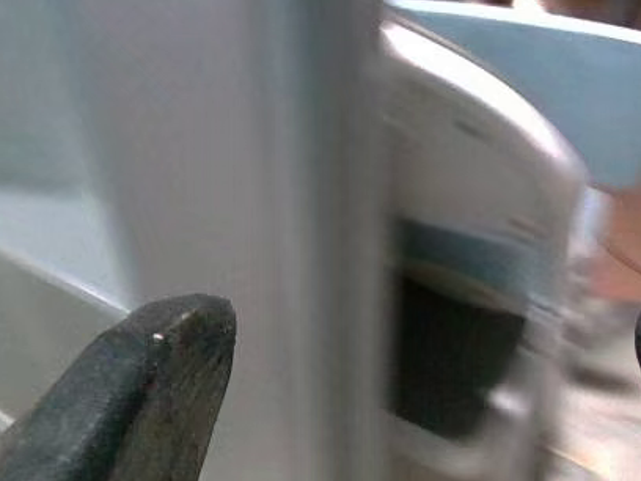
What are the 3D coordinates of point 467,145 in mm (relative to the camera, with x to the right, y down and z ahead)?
(86, -56, 371)

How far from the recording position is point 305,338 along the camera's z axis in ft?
1.098

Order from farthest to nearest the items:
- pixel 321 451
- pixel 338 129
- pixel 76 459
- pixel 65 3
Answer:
1. pixel 321 451
2. pixel 338 129
3. pixel 65 3
4. pixel 76 459

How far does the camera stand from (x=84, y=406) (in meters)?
0.066

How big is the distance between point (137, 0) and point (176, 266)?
0.102 meters

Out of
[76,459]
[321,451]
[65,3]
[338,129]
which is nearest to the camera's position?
[76,459]

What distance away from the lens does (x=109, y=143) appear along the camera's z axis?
8.96 inches

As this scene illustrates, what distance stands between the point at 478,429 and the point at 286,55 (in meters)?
0.404

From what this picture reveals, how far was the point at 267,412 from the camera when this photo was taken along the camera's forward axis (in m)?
0.347

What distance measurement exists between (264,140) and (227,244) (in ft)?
0.156

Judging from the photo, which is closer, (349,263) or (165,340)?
(165,340)

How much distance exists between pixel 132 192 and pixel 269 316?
3.93 inches

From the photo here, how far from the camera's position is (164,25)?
0.220m

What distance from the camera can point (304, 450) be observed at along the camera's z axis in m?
0.385

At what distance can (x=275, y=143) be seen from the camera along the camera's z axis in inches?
10.52

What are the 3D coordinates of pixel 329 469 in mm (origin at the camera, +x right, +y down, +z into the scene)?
(5, 151, 412)

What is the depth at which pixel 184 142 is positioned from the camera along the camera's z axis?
0.801 feet

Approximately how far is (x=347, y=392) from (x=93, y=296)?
5.95 inches

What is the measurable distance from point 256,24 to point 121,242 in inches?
3.77

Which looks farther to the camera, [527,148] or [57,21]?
[527,148]

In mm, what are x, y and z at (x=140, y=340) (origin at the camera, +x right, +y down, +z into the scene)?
(-21, 12, 77)

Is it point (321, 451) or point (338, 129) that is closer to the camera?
point (338, 129)

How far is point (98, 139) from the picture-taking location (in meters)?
0.225
